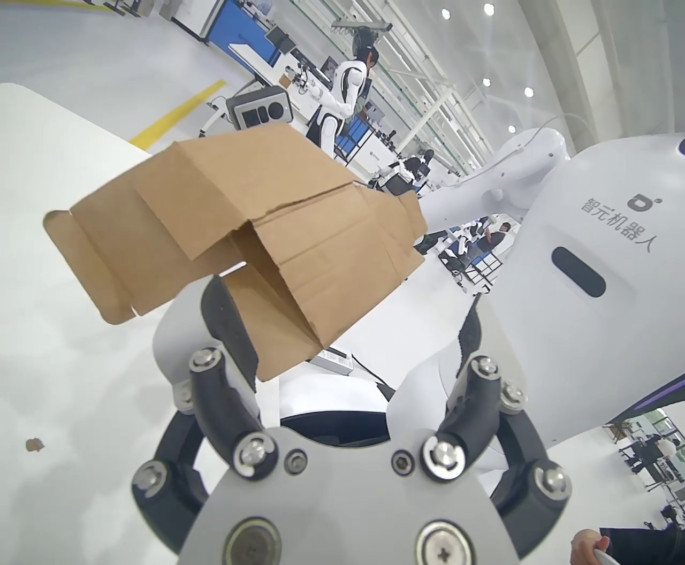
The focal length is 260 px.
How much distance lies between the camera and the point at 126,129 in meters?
1.546

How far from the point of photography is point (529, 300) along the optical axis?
30.8cm

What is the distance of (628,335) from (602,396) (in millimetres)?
83

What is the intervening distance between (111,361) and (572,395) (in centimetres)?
50.7

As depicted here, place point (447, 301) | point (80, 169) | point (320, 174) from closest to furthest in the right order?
point (320, 174), point (80, 169), point (447, 301)

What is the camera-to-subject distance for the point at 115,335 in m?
0.284

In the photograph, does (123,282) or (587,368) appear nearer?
(123,282)

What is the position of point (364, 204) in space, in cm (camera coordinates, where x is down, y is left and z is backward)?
(-5.0, -0.9, -16.3)

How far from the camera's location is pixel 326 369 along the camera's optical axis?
1344 millimetres

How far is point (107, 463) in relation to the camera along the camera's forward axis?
0.210 meters

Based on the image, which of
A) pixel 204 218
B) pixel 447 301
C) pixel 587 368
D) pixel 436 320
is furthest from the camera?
pixel 447 301

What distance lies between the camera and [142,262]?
0.138 m

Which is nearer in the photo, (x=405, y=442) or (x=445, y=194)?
(x=405, y=442)

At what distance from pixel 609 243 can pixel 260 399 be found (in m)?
0.439

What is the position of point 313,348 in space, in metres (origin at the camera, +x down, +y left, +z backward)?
(0.037, 0.020, -0.142)

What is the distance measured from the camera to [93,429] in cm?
21.9

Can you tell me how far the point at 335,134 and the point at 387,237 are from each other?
2.743 meters

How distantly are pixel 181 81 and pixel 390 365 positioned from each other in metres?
3.568

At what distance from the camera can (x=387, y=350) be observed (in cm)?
202.7

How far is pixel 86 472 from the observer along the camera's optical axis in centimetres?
19.6

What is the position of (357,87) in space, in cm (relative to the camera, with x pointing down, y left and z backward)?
(-167.7, -5.8, -213.9)

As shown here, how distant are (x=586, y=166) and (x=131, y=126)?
235.9 cm
